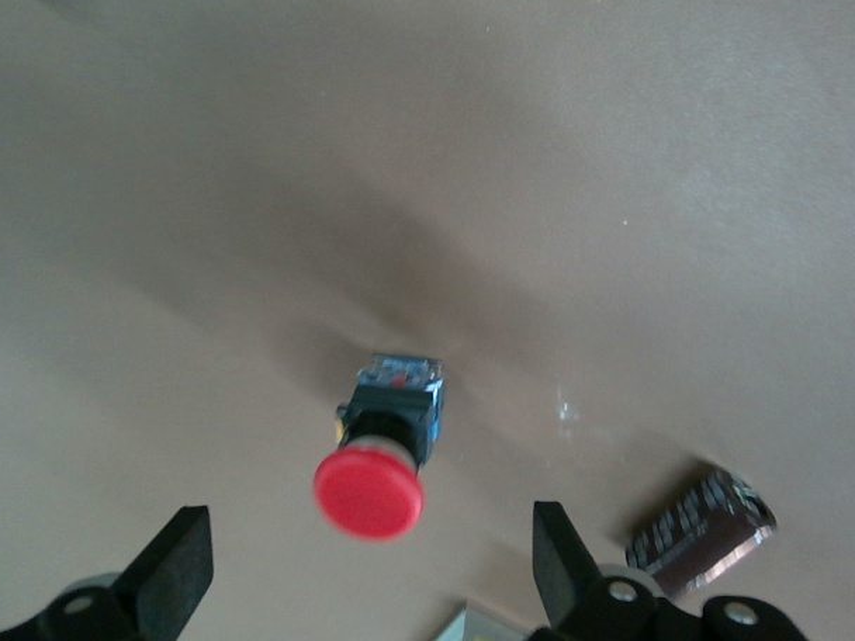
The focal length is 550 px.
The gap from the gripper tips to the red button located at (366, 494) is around 2 centimeters.
